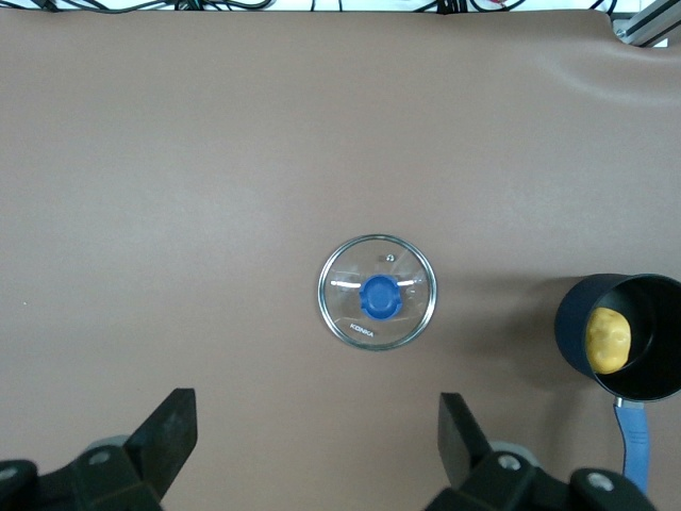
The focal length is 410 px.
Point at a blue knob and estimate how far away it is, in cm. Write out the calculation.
Position in the image: (379, 292)
Opposite edges: (380, 275), (380, 319)
Span in the image = 319 − 275 = 44 px
Actual span ≈ 6.1 cm
Depth = focal length × actual span / span in the image = 410 × 6.1 / 44 = 56.8 cm
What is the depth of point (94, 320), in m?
0.61
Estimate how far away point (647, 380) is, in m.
0.58
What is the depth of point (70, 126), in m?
0.60
